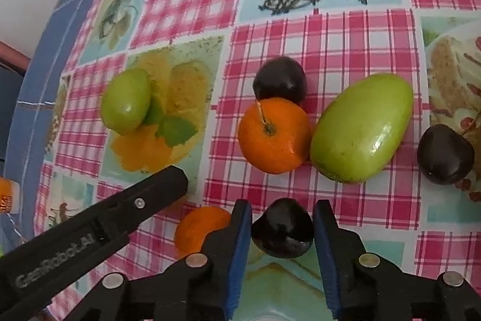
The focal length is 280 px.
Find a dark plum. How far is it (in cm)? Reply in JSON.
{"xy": [282, 233], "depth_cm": 10.8}
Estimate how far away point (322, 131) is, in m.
0.115
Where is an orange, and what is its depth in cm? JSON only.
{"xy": [274, 130], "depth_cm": 12.5}
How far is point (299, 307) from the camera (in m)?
0.125
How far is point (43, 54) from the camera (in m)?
0.385
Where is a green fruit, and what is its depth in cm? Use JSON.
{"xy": [358, 131], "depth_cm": 10.7}
